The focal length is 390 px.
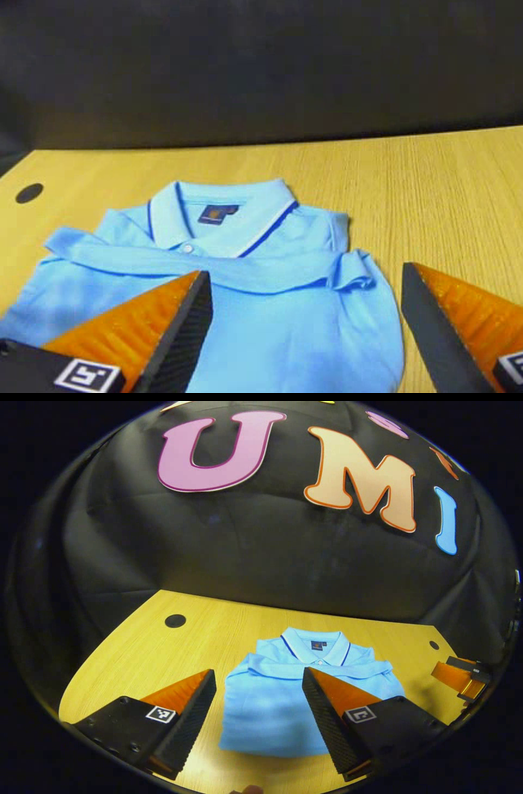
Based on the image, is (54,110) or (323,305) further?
(54,110)

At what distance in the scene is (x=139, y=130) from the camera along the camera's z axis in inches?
20.48

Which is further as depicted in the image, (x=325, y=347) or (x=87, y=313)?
(x=87, y=313)

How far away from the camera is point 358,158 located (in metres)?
0.42

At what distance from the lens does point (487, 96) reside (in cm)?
37.6

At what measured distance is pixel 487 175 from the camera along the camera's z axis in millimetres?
340

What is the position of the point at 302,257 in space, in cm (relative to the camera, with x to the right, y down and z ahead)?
(3.3, 5.9, 31.9)

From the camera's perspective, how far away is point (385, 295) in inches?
10.95

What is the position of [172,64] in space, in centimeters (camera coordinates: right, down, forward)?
(-11.0, -17.4, 42.6)

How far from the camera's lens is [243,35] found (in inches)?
15.02

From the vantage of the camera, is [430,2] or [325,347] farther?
[430,2]

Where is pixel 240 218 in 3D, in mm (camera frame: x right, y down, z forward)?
(-21, 26, 381)

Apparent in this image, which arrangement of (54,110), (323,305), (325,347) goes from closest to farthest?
(325,347), (323,305), (54,110)

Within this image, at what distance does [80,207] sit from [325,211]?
12.31 inches

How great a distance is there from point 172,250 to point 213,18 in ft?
0.92

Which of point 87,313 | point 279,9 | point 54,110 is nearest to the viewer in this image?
point 87,313

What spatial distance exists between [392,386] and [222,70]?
0.39 meters

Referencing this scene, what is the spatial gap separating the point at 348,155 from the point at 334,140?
4.4 cm

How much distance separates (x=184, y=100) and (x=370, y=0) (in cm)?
26.3

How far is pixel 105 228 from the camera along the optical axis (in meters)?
0.41

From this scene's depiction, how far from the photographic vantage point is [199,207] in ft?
1.38

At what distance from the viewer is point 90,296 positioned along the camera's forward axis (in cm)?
32.9

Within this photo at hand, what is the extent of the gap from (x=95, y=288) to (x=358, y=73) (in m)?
0.38
